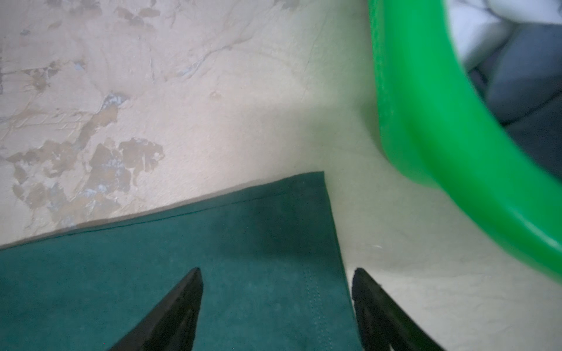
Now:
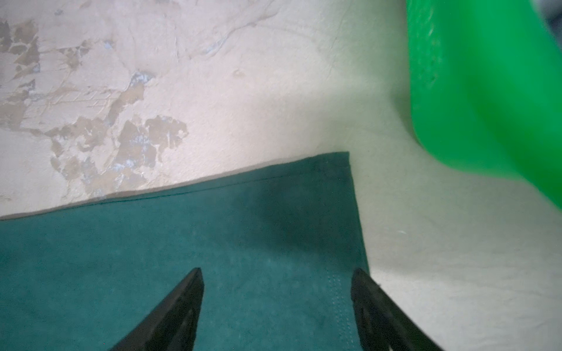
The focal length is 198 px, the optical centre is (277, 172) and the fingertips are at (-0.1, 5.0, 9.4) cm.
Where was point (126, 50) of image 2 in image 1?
[99, 71]
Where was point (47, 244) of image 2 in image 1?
[6, 283]
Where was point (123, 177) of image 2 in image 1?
[94, 203]
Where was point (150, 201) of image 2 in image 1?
[124, 229]
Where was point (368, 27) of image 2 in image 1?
[338, 52]
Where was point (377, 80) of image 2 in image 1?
[348, 101]
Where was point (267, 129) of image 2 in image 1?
[245, 150]
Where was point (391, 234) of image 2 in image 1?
[368, 249]
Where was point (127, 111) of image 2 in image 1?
[99, 134]
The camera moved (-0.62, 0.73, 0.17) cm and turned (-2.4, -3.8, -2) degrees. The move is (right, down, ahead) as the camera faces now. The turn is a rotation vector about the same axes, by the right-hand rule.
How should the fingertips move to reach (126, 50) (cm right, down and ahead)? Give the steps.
Match in image 1: (99, 71)
Lens distortion: small, but non-square pixels can throw off triangulation
Depth ≈ 17.1 cm
Right of the camera ≈ -13.1 cm
Down from the camera ≈ -10.0 cm
From the fingertips = (right, down, depth) - fingertips = (-13.1, -10.0, 17.1) - (-0.1, 5.0, 9.4) = (-13.0, -15.0, 7.7) cm
Between the fingers? no
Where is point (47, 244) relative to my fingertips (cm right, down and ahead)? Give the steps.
Match in image 1: (6, 283)
Lens distortion: small, but non-square pixels can throw off triangulation
Depth ≈ 16.2 cm
Right of the camera ≈ -19.0 cm
Down from the camera ≈ 5.5 cm
From the fingertips = (right, down, depth) - fingertips = (-19.0, 5.5, 16.2) - (-0.1, 5.0, 9.4) = (-18.9, 0.5, 6.8) cm
Between the fingers? no
